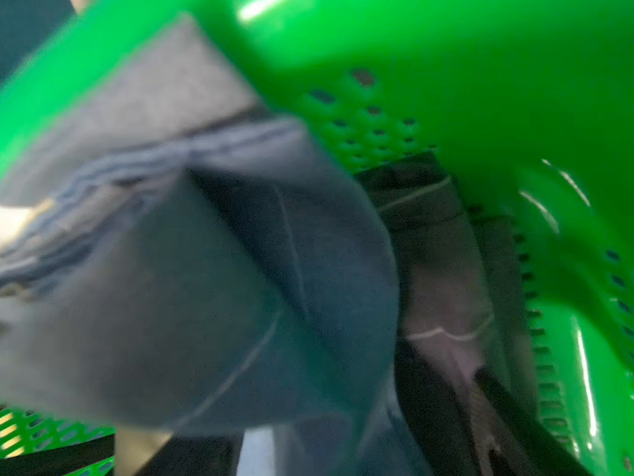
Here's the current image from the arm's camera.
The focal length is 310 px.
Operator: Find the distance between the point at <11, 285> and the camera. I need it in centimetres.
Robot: 7.6 cm
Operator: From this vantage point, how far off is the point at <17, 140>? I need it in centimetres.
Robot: 7.3 cm
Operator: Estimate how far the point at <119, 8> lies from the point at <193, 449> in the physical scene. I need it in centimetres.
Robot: 8.5 cm
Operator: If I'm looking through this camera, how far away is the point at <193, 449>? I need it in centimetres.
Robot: 7.7 cm
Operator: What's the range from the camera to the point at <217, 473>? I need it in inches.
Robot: 3.5 in
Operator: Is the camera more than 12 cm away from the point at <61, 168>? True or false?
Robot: false
